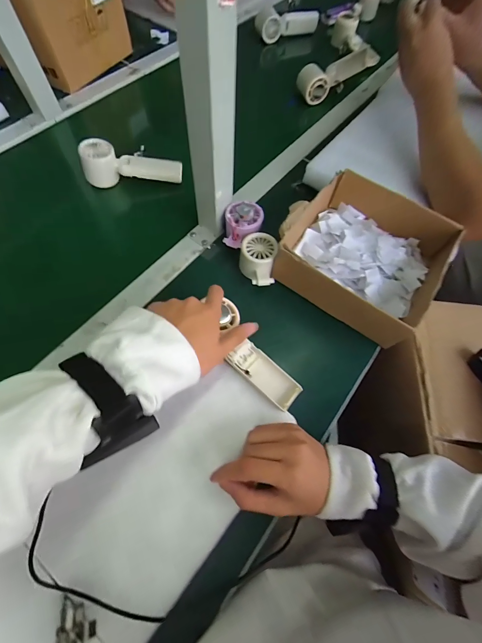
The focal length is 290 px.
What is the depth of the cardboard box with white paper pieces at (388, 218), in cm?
43.9
